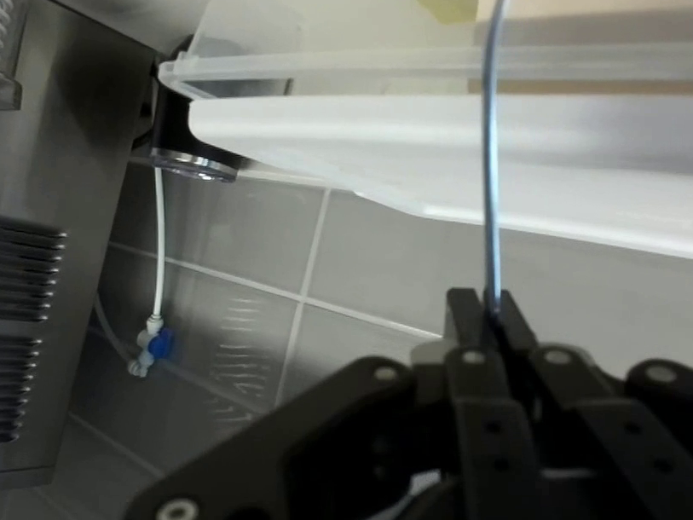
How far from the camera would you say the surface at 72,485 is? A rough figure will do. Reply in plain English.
It's about 0.72 meters away.
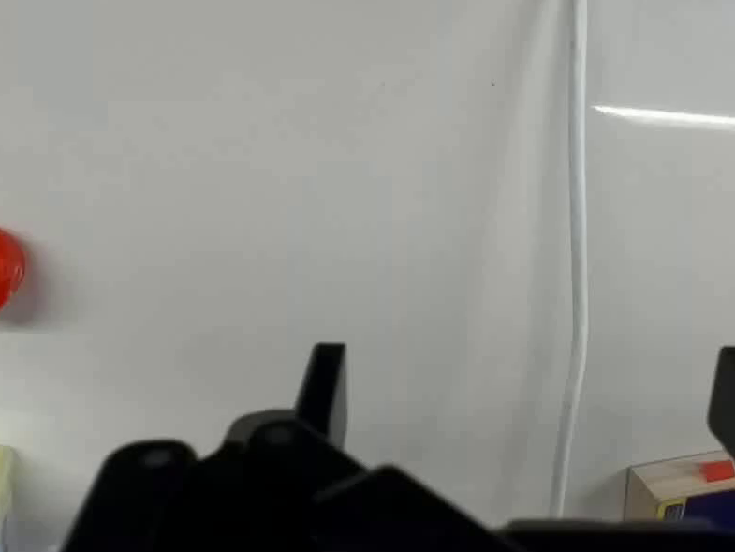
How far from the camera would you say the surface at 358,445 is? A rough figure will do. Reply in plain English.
It's about 0.51 meters away.
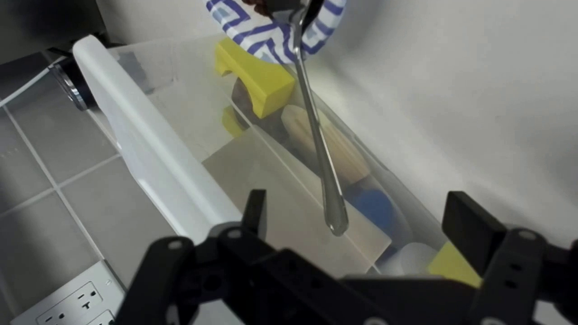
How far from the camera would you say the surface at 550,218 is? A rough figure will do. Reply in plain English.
It's about 0.16 meters away.
